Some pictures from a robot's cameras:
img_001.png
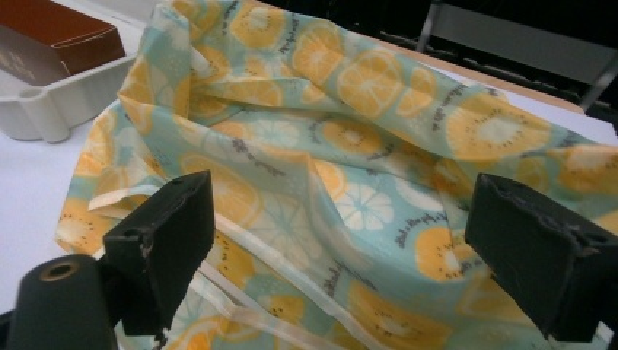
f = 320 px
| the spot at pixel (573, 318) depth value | 0.06 m |
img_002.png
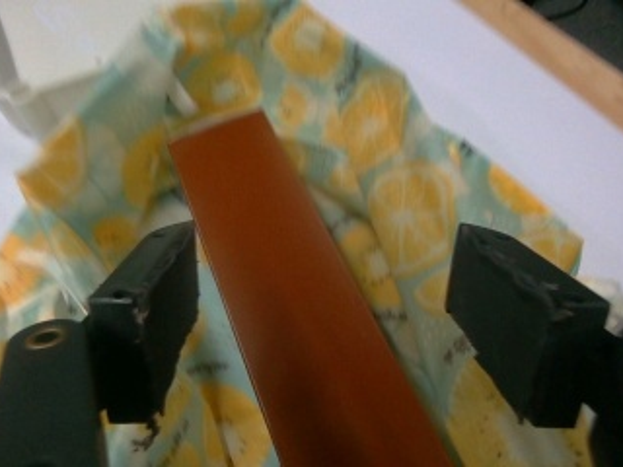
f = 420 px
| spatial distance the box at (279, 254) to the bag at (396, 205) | 0.06 m |
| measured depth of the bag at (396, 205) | 0.18 m |
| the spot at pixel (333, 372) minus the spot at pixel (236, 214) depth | -0.03 m |
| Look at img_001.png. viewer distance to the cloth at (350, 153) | 0.24 m |
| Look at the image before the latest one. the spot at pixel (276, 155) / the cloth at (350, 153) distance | 0.12 m |
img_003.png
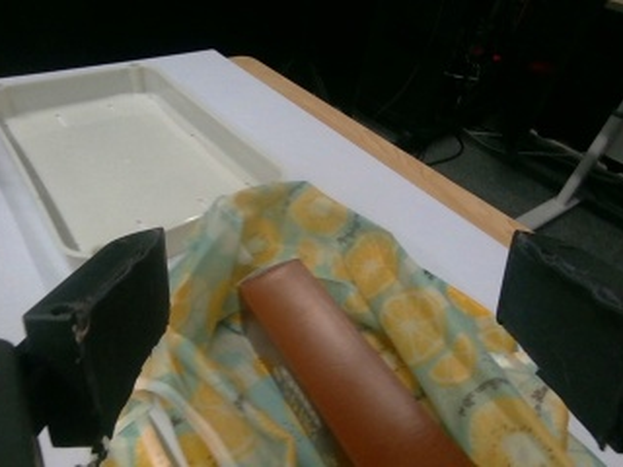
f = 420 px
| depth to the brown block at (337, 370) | 0.24 m |
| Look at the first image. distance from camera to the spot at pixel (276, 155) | 0.13 m |
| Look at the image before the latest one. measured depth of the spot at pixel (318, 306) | 0.16 m |
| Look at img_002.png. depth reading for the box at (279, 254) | 0.17 m |
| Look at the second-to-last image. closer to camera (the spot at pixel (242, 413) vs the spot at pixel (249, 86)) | the spot at pixel (242, 413) |
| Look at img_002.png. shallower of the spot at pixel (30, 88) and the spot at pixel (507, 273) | the spot at pixel (507, 273) |
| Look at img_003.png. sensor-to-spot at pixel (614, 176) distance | 1.86 m |
